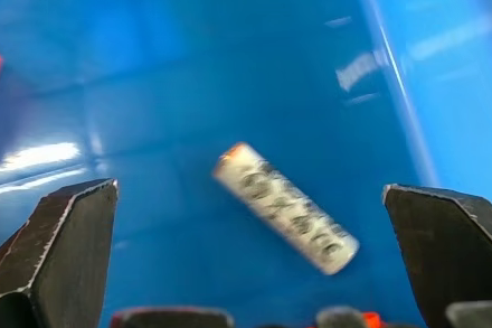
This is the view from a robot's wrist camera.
(1) How wide should I open the fingers to get around the battery in mm?
Solution: The span of the battery from edge to edge is 15 mm.
(2) How long is the battery please in mm?
Solution: The length of the battery is about 55 mm.
(3) distance from camera to the battery in mm?
Solution: The battery appears at a camera distance of 145 mm.
